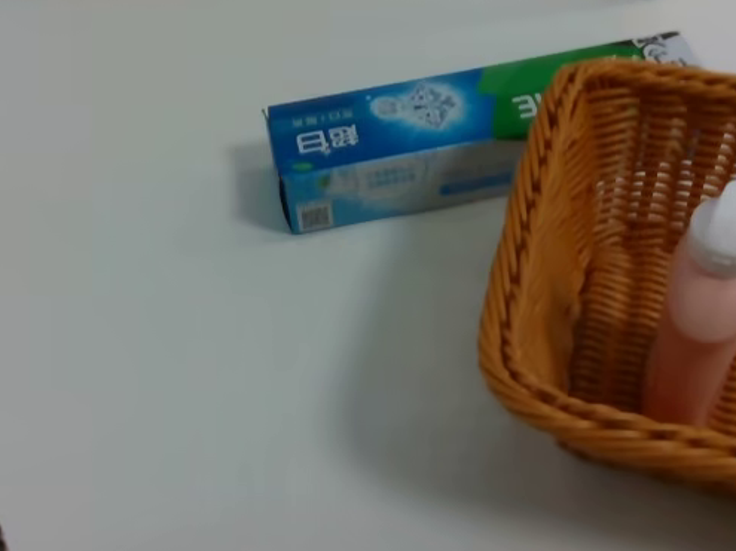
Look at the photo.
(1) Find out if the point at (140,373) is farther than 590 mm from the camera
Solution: no
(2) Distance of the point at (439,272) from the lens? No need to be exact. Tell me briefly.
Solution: The camera is 457 mm from the point at (439,272).
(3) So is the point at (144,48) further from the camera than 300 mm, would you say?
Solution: yes
